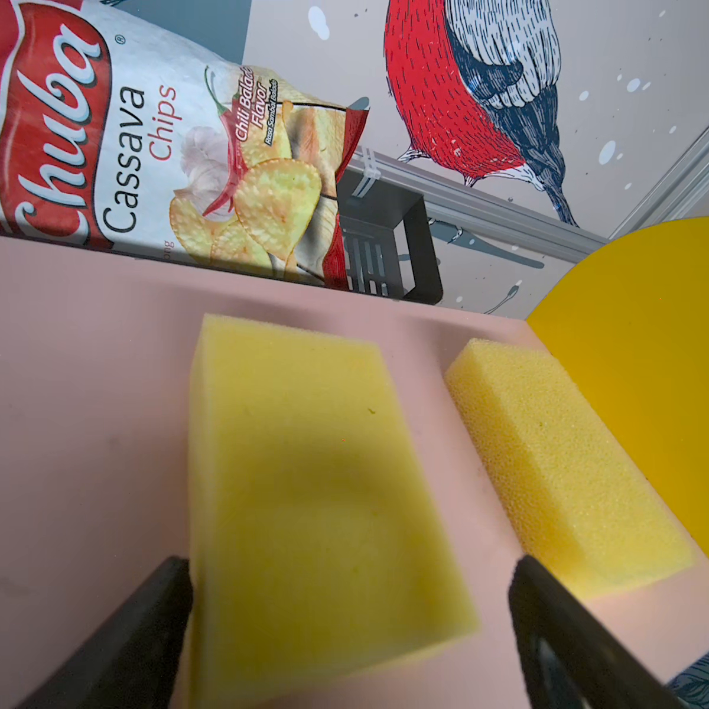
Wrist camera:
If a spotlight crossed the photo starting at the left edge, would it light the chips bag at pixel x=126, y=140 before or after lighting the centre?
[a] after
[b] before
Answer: [b]
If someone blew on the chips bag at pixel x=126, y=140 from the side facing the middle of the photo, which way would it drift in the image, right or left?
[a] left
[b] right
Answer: [a]
